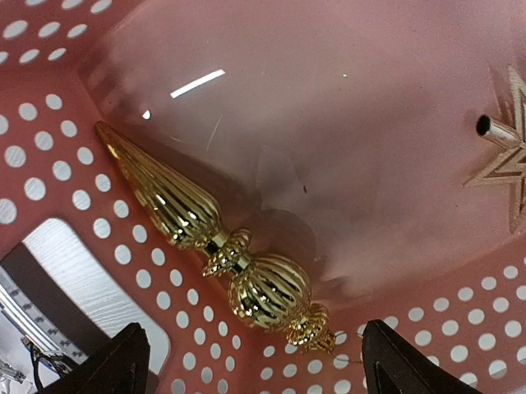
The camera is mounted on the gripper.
[request] To reach the long gold ribbed drop ornament, which way would the gold star topper need to slide across the image, right or left?
[reply] left
[request] If the gripper moves 5.4 centimetres straight forward, do its fingertips overshoot the position level with the long gold ribbed drop ornament?
[reply] yes
[request] On screen, must the long gold ribbed drop ornament move down or up to reach the gold star topper?
[reply] up
